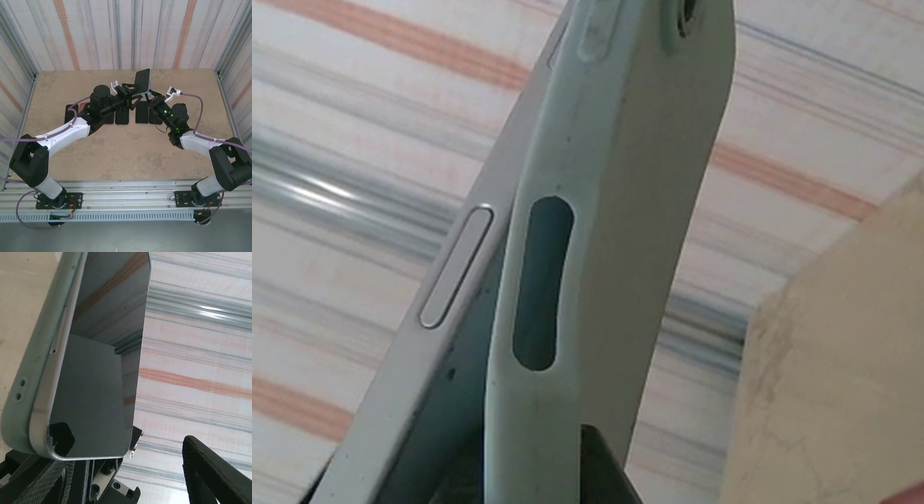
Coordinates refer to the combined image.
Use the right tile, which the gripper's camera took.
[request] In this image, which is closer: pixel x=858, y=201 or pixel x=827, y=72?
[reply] pixel x=827, y=72
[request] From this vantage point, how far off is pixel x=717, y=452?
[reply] approximately 835 mm
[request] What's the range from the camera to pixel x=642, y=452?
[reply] approximately 815 mm
